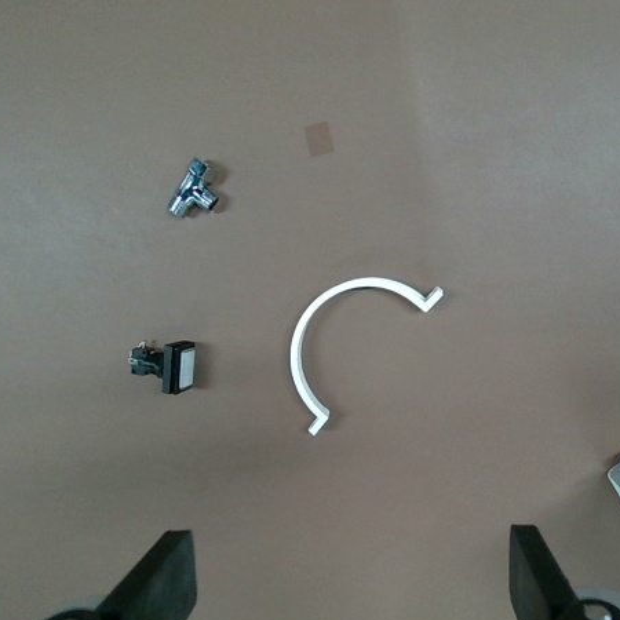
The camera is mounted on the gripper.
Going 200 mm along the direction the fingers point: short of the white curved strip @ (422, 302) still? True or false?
True.
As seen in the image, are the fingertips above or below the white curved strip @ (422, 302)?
The fingertips appear below the white curved strip @ (422, 302) in the image.
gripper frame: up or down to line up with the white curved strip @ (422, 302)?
To aim directly at the white curved strip @ (422, 302), the end effector must shift, in its own frame, up.
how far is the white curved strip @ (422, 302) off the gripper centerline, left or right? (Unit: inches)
Roughly 1.7 in right for the white curved strip @ (422, 302).
